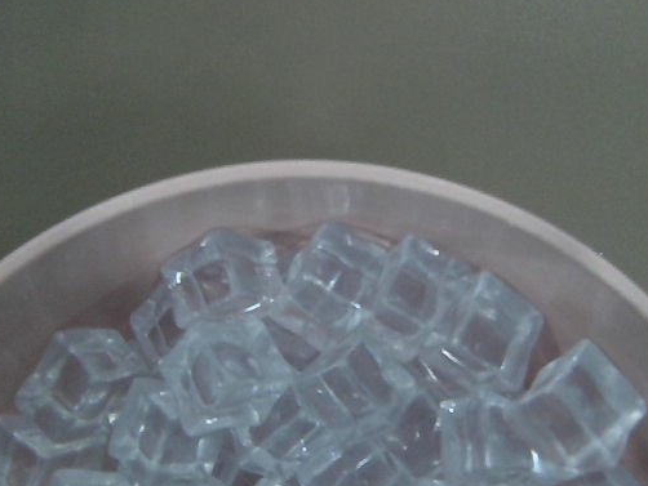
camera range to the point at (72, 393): 15.6 cm.
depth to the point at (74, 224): 11.7 cm.
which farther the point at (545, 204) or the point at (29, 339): The point at (545, 204).
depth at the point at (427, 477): 15.8 cm.
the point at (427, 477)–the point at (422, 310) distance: 4.5 cm.
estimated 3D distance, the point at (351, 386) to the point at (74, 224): 8.1 cm.
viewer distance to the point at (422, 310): 15.5 cm.
